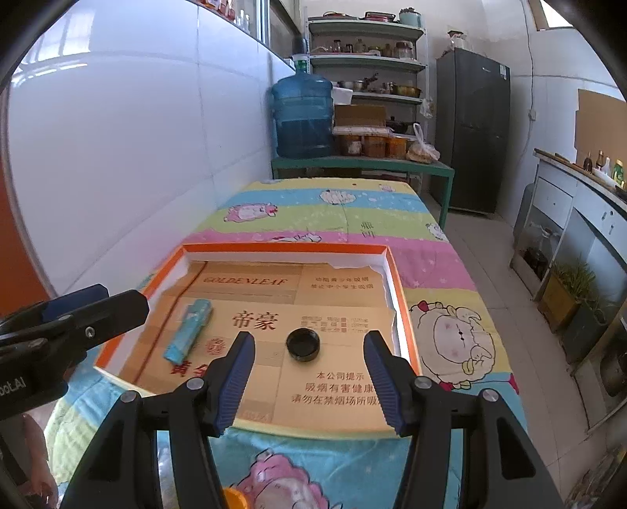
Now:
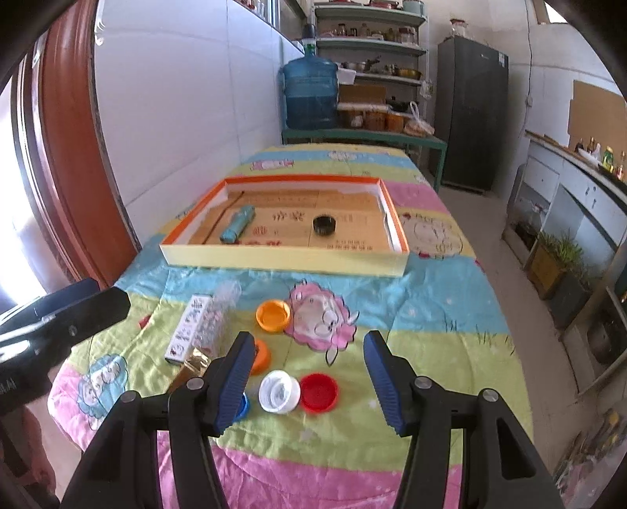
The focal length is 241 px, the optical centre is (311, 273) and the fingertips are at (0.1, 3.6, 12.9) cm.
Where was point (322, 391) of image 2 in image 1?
out of view
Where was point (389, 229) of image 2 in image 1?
[399, 342]
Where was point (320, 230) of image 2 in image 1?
[298, 353]
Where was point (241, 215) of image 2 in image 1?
[193, 319]
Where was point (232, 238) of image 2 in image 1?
[177, 360]
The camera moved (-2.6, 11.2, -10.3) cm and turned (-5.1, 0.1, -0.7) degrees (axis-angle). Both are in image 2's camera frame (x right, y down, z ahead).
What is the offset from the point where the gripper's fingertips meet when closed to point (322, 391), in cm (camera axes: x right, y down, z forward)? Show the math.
Same point in image 1: out of view, so can't triangulate
Estimated depth ≈ 16.5 cm
Right of the camera ≈ 0.8 cm
Down from the camera ≈ 8.8 cm
Offset = (right, down, depth) - fingertips = (0.8, 8.8, 16.5) - (0.1, 3.6, 12.9) = (0.7, 5.2, 3.6) cm
If I closed now, would that point be between the fingertips? no
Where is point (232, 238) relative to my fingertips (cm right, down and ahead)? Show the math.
Same point in image 1: (177, 360)
Lens distortion: too large to triangulate
Estimated depth ≈ 30.6 cm
Right of the camera ≈ -10.5 cm
Down from the camera ≈ -4.7 cm
Offset = (right, down, depth) - fingertips = (-10.5, -4.7, 30.6) - (0.1, 3.6, 12.9) = (-10.6, -8.3, 17.7) cm
If I closed now, would that point be between the fingertips? no
